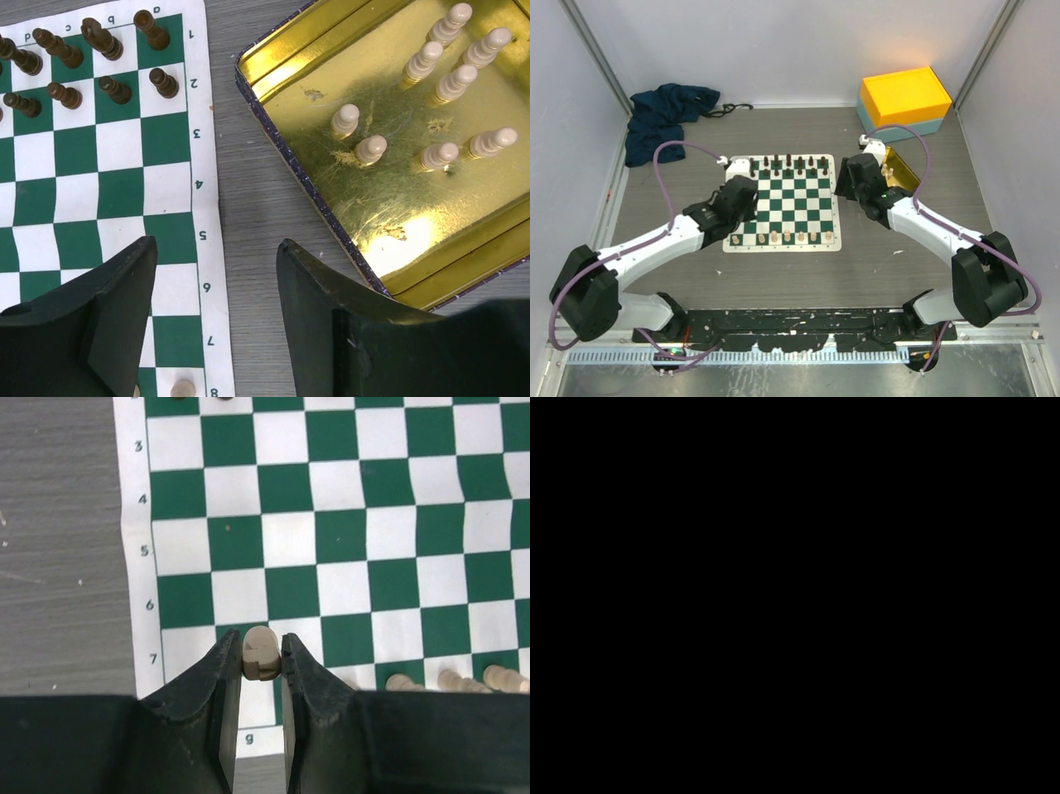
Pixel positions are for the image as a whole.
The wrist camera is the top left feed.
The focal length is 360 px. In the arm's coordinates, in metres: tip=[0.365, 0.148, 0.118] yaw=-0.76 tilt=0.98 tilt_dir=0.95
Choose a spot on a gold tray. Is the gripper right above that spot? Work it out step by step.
Gold tray: at (405, 198)
Going straight down, the gripper lands at: (247, 241)
Gap right in the picture ~ 0.102 m
Gap up in the picture ~ 0.026 m
Picture right, in the arm's axes = (cos(yaw), sin(yaw)) = (cos(-0.76), sin(-0.76)) = (0.725, -0.689)
Picture up, in the arm's axes = (-sin(yaw), cos(yaw)) = (0.689, 0.725)
Move = gap right * picture right + gap up * picture up = 0.102 * (0.725, -0.689) + 0.026 * (0.689, 0.725) = (0.092, -0.051) m
Goal = tip + move = (0.365, 0.148) + (0.092, -0.051) = (0.457, 0.097) m
Distance to move = sqrt(0.092**2 + (-0.051)**2) = 0.105 m
Lined up (within 0.02 m)? 0.105 >= 0.02, so no
